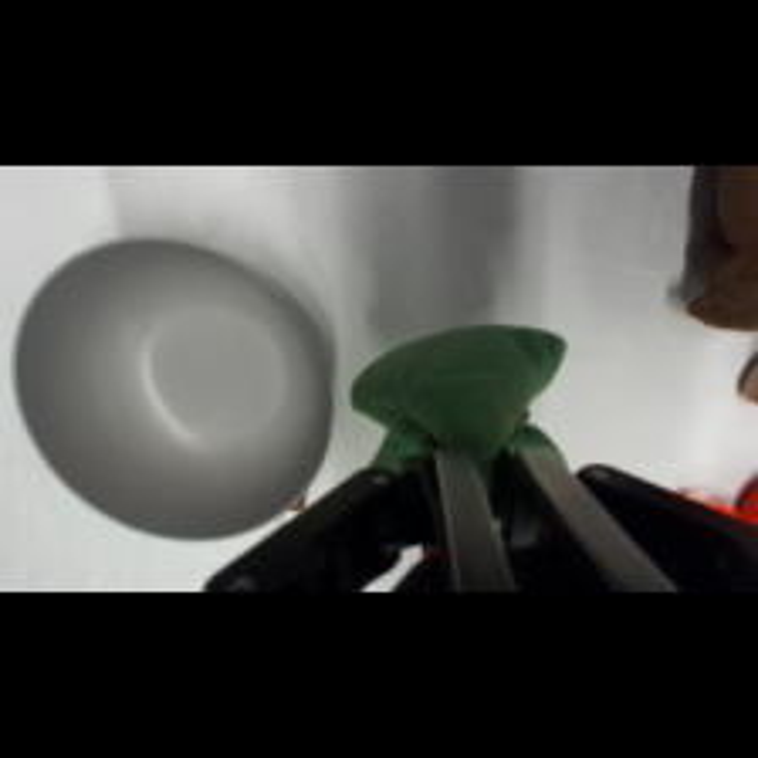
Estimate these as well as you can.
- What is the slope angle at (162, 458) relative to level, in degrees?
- 58°
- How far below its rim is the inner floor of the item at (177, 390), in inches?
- 2 inches
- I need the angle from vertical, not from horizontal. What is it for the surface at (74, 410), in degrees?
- 23°
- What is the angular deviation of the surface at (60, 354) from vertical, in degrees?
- 23°
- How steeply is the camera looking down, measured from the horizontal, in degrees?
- 75°
